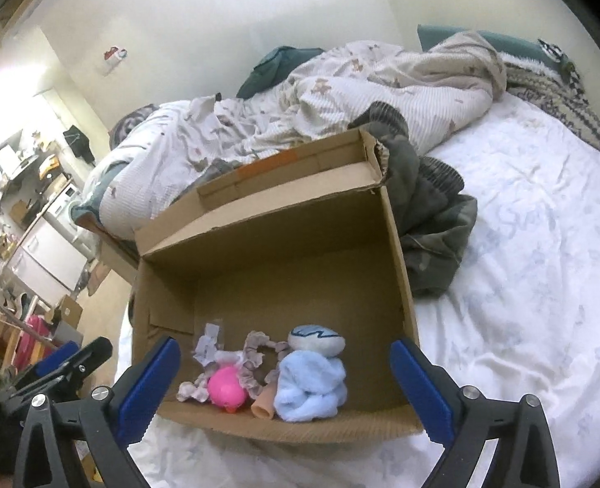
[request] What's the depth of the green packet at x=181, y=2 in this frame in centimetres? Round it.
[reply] not in this picture
[request] Could you estimate how far the open cardboard box at x=273, y=229 is from the camera in centimetres? Round it.
[reply] about 24 cm
[request] Where in the image can you see a pink rubber duck?
[reply] x=226, y=390
[request] Please compare the spot at x=332, y=70 and the spot at x=326, y=394 and say which is nearer to the camera.
[reply] the spot at x=326, y=394
[request] depth of the spot at x=165, y=310
I need it in centimetres. Round it.
[reply] about 28 cm
[request] Which is the closer of the two, the light blue plush at x=310, y=382 or the spot at x=363, y=58?
[reply] the light blue plush at x=310, y=382
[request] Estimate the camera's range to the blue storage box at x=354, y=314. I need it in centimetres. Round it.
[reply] not visible
